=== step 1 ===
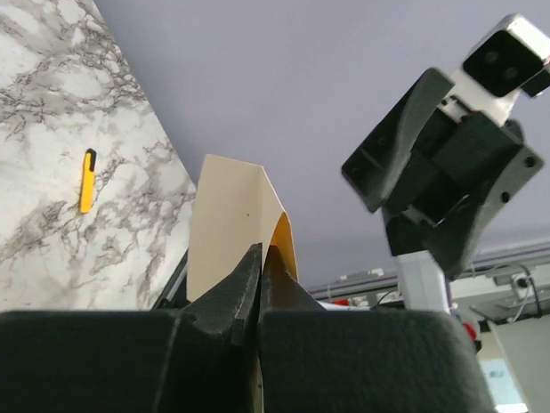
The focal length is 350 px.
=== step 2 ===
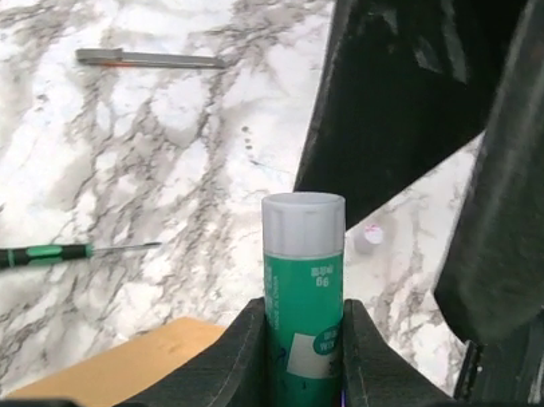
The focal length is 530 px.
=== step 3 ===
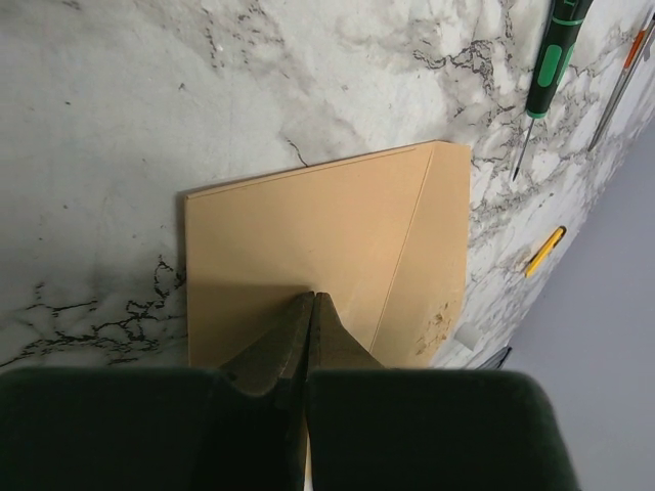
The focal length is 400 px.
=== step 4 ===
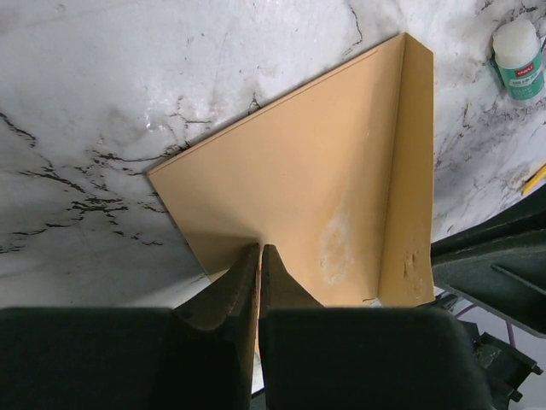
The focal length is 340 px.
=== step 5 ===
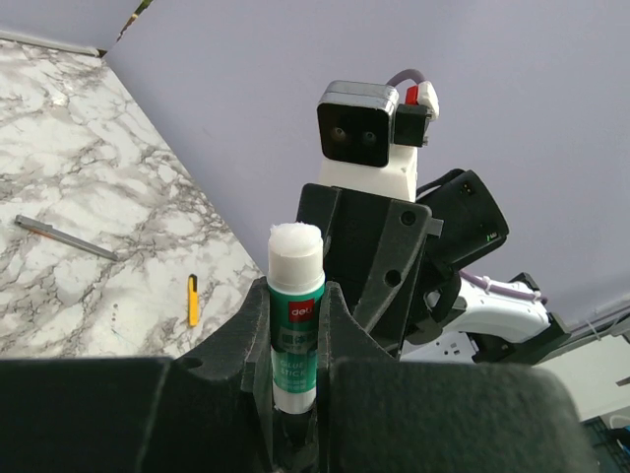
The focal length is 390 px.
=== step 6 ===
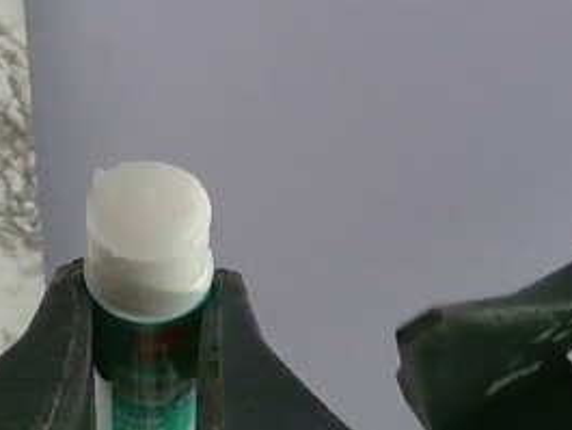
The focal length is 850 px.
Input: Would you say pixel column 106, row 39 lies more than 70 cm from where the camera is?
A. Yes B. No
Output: A.
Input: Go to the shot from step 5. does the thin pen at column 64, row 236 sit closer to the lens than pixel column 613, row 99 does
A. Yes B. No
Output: A.
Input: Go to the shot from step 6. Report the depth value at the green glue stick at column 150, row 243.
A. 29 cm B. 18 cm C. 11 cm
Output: C.
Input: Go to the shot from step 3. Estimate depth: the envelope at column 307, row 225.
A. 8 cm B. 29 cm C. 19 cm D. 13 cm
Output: D.
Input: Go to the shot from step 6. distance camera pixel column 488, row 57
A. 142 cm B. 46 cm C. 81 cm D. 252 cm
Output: C.
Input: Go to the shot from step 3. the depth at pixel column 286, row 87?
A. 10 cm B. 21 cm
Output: A.
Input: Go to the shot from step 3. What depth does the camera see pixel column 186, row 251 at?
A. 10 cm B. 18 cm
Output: A.
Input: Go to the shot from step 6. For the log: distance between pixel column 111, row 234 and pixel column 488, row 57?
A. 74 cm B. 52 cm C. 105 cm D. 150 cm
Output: A.
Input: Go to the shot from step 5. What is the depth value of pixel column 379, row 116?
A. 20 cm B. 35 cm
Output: A.
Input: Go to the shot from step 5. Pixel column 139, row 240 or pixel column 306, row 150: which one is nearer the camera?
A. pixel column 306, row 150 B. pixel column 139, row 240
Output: B.
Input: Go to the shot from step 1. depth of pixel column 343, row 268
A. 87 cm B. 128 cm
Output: A.
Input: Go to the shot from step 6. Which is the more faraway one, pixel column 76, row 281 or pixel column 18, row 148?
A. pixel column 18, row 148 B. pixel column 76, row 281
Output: A.
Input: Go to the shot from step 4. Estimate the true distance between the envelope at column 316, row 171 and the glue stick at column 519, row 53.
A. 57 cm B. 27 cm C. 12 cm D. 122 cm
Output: C.
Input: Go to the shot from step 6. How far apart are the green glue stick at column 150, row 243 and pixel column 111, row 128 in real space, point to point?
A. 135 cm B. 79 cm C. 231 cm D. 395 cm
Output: B.
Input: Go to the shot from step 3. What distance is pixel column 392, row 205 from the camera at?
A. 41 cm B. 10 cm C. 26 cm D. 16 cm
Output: D.
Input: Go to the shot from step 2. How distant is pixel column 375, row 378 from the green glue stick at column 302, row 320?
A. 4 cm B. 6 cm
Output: A.
